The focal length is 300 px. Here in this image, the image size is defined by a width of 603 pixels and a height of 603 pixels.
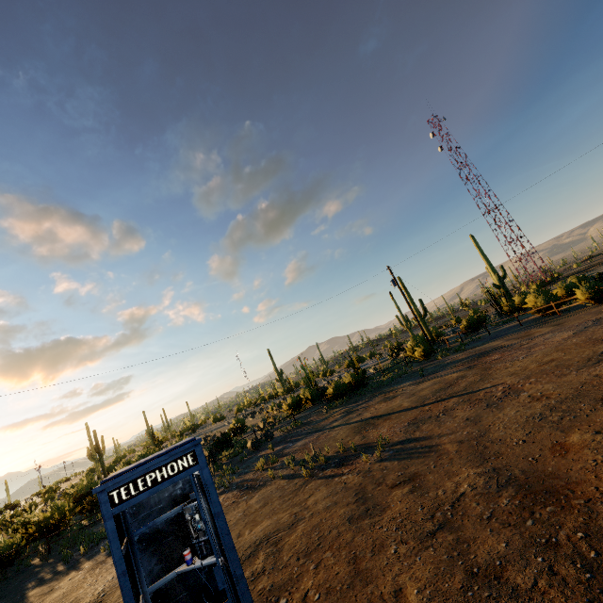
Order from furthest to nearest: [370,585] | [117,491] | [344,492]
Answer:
[344,492] > [370,585] > [117,491]

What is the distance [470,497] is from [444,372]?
12.5 metres

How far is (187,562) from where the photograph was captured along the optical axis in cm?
352

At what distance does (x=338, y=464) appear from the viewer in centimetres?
930

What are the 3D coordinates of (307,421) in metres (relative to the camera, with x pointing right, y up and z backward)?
(0.40, -7.84, -19.67)

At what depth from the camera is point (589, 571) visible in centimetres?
301

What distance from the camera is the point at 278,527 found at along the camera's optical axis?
6879mm

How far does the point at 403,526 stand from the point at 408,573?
1059mm

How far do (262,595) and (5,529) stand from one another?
117 feet

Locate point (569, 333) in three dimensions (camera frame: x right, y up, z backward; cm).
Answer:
(1116, -131, -1255)

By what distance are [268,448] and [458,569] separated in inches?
500

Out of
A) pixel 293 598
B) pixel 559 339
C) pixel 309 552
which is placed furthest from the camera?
pixel 559 339

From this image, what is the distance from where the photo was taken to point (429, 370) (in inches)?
752

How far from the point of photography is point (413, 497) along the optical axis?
5711mm

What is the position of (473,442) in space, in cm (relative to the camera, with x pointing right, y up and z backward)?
(390, -319, -683)

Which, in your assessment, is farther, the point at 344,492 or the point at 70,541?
the point at 70,541

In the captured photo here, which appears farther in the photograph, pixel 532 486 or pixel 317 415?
pixel 317 415

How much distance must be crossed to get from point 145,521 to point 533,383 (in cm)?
986

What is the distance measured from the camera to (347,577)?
438 centimetres

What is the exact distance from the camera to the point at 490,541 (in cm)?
389

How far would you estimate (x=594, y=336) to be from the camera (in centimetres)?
1036

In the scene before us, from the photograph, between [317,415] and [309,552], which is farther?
[317,415]

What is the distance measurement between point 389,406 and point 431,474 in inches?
310
